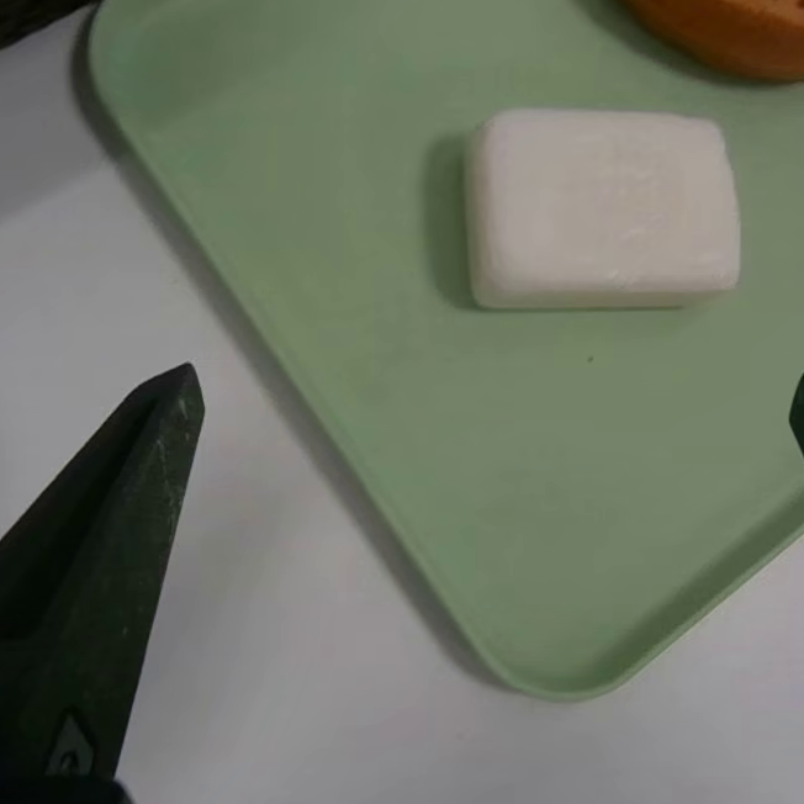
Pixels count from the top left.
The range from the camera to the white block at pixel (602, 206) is 0.25 m.
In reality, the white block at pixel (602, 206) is 0.06 m wide.
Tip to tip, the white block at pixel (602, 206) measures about 0.09 m.
